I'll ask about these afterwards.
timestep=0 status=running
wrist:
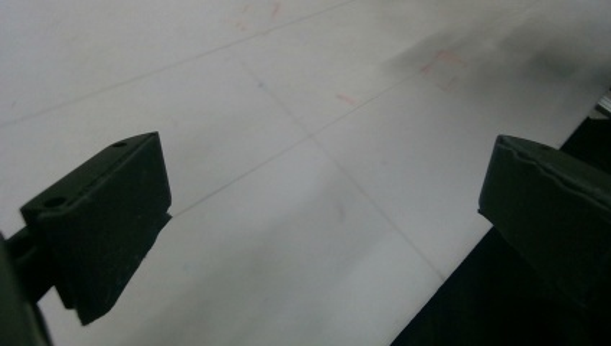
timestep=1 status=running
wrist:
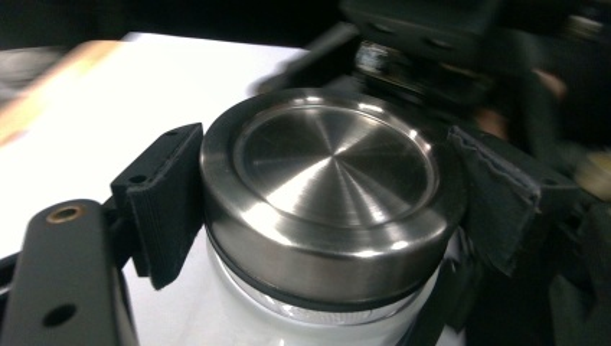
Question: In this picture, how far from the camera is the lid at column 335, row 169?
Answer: Roughly 3.2 in

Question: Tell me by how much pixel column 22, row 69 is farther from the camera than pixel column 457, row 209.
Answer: Roughly 55.6 in

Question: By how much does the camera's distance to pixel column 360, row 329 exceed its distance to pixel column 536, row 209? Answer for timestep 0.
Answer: Roughly 2.8 in

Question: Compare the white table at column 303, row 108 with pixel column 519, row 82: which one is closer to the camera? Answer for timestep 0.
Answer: The white table at column 303, row 108

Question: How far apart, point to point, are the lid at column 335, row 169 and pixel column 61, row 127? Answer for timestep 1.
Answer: Roughly 17.5 in

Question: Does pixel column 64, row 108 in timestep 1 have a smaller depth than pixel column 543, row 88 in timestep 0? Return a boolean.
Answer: False

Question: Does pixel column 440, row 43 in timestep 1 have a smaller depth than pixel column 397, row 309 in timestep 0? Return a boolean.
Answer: True

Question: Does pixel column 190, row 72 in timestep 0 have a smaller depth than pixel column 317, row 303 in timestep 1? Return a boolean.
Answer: False

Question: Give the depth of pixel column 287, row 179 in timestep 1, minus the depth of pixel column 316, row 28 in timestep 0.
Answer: -6.5 in

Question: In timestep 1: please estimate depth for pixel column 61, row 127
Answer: Roughly 15.3 in

